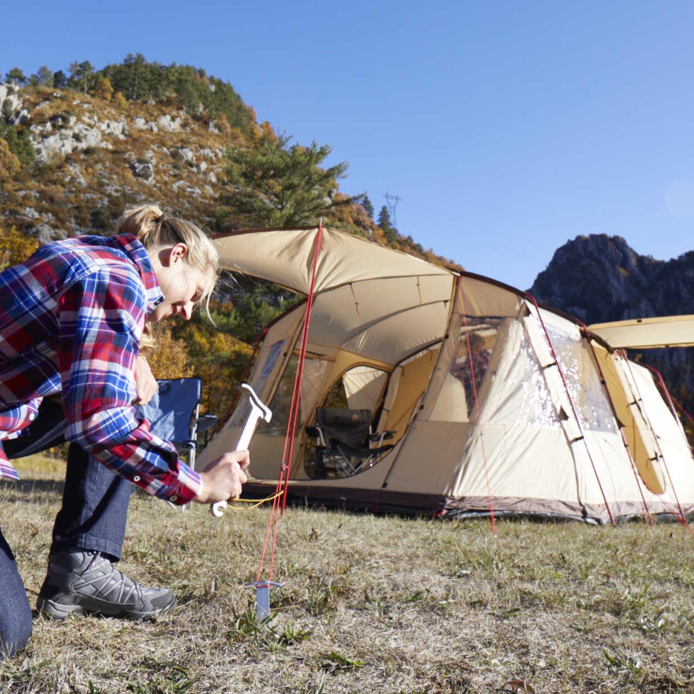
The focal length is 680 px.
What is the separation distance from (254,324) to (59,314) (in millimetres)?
18157

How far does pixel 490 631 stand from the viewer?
2339mm

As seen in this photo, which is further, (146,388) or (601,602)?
(601,602)

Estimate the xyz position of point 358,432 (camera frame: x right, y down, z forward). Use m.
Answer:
(0.14, 1.01, 7.98)

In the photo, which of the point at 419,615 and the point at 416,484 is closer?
the point at 419,615

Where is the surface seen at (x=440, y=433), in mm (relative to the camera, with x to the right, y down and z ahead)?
(818, 760, 5948)

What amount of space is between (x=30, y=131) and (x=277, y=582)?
64148mm

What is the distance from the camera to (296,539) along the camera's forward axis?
3.83m

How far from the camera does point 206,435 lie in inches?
442

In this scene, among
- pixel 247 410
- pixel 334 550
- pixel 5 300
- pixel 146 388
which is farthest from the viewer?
pixel 247 410

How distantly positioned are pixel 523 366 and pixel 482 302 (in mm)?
710

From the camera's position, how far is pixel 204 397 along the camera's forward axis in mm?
21141

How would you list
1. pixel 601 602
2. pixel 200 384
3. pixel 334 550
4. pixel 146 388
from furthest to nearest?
pixel 200 384 > pixel 334 550 > pixel 601 602 > pixel 146 388

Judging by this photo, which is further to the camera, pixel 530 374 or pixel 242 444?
pixel 530 374

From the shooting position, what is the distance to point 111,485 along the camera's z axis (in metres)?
2.32

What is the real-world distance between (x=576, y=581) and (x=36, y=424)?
243cm

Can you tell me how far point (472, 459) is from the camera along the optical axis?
18.6ft

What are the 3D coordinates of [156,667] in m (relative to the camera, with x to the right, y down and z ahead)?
(-0.53, 0.89, 1.89)

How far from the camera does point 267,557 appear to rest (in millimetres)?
3248

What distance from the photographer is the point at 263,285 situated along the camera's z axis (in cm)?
2122

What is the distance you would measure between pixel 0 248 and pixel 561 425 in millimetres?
32673

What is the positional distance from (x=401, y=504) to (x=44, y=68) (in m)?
87.8

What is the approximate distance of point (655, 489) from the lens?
7.04 metres
